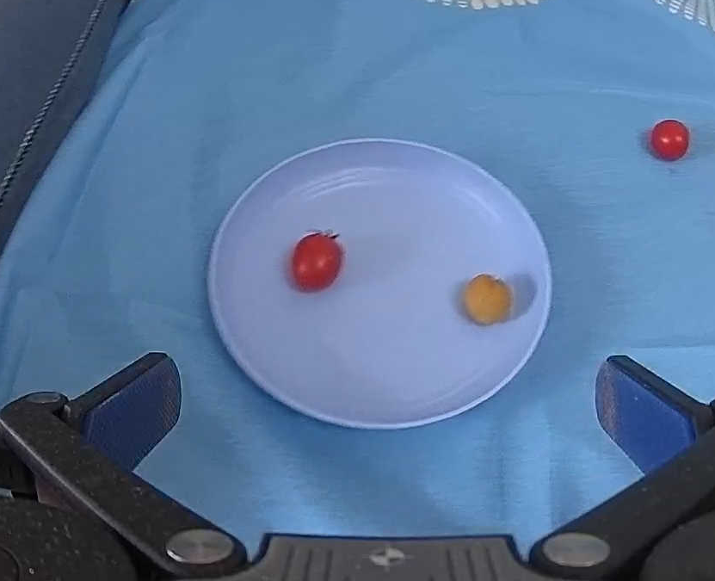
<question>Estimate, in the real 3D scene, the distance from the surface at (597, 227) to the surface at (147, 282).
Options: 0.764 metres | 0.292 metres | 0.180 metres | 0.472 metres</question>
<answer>0.292 metres</answer>
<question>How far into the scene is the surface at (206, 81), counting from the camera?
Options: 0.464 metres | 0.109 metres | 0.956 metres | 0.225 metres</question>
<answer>0.464 metres</answer>
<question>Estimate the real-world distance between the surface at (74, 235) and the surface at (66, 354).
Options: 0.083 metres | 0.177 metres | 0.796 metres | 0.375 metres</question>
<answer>0.083 metres</answer>
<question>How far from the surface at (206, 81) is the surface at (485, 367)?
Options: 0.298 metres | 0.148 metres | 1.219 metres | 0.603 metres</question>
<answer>0.298 metres</answer>
